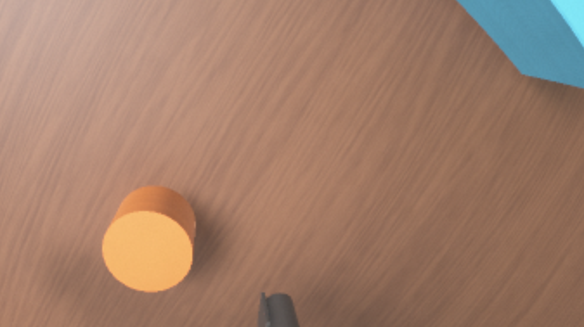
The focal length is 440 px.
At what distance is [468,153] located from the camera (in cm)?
18.7

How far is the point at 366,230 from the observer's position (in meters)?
0.189

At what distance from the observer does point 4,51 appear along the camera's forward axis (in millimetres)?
142

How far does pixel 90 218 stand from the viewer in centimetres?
16.7

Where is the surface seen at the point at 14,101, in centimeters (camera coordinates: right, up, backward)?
(-10.7, 2.6, -14.8)

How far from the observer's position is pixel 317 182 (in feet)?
0.587

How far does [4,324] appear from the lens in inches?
6.85

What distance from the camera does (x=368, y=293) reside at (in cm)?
19.9

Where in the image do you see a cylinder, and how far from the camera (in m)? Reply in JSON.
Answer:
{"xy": [151, 239], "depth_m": 0.146}

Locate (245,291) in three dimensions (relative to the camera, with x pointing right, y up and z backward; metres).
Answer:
(-0.019, -0.056, -0.188)

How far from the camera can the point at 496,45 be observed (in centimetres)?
17.6
